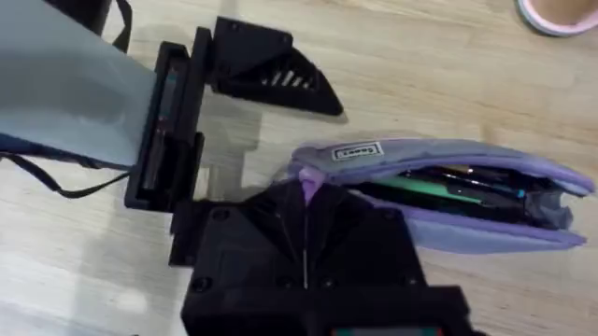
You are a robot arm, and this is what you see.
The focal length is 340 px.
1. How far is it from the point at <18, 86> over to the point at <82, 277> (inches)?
Looks like 10.7 inches.
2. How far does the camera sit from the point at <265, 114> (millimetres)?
The point at <265, 114> sits about 338 millimetres away.
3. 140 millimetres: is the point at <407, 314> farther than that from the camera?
no
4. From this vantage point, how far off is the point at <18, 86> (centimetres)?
I'd estimate 13.7 centimetres.
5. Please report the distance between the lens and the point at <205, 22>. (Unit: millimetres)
It's 351 millimetres away.
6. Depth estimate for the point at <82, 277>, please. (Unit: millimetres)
It's roughly 341 millimetres from the lens.
